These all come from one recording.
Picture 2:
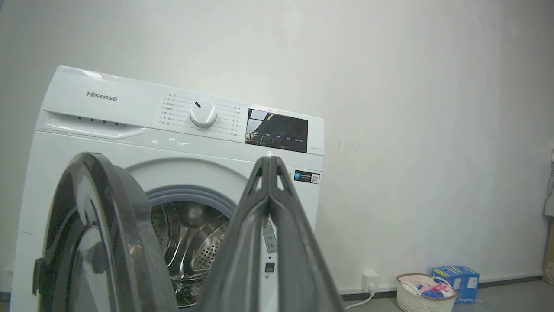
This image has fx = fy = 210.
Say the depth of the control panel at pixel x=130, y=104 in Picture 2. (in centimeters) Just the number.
44.3
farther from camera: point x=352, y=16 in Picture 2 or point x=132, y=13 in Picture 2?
point x=352, y=16 in Picture 2
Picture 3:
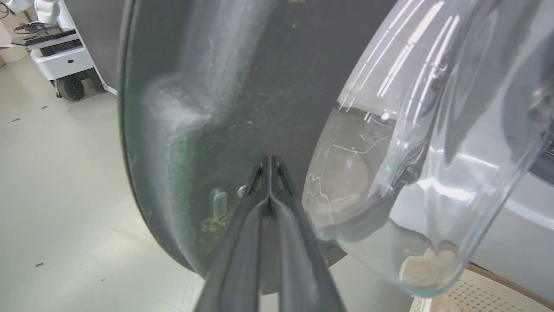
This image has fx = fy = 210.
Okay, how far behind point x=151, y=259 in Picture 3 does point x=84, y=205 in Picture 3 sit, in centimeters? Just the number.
15.5
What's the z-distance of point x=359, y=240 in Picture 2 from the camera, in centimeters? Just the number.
117.8
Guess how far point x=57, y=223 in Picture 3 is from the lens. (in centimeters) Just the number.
70.5
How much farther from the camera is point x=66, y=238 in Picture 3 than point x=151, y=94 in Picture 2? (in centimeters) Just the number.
20.9
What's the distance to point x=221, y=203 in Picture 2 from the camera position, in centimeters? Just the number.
47.5
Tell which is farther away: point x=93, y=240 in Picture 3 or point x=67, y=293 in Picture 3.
point x=93, y=240 in Picture 3
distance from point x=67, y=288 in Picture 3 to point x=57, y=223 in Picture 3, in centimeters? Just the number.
26.9
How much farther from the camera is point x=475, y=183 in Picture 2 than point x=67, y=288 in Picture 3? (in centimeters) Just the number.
74.7
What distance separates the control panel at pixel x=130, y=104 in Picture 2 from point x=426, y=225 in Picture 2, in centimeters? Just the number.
157.0
